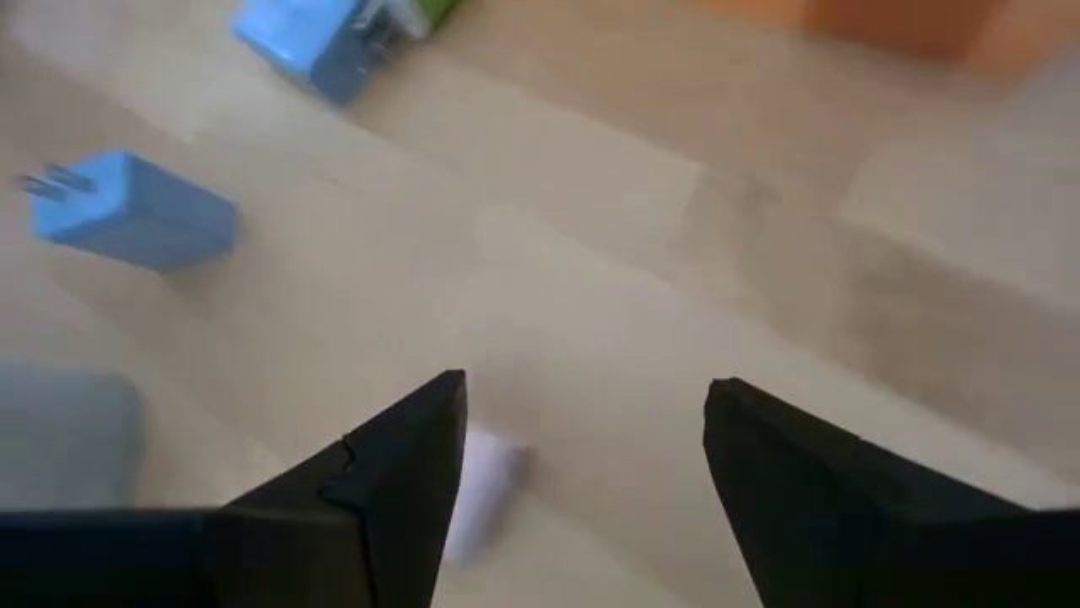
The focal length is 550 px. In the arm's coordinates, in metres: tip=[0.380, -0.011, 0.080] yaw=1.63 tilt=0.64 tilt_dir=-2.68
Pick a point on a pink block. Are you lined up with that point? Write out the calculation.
Pink block: pixel (491, 473)
Going straight down, the gripper lands at: (638, 407)
Error right in the image ≈ -0.055 m
Error up in the image ≈ -0.025 m
Image right, in the arm's axes = (cos(yaw), sin(yaw)) = (cos(1.63), sin(1.63)) = (-0.059, 0.998)
Image up, in the arm's axes = (-sin(yaw), cos(yaw)) = (-0.998, -0.059)
Move = error right * image right + error up * image up = -0.055 * (-0.059, 0.998) + (-0.025) * (-0.998, -0.059) = (0.028, -0.053) m
Goal = tip + move = (0.380, -0.011) + (0.028, -0.053) = (0.408, -0.064) m
Length of the move = sqrt(0.028^2 + (-0.053)^2) = 0.060 m
Lined up (within 0.02 m)? 0.060 >= 0.02, so no
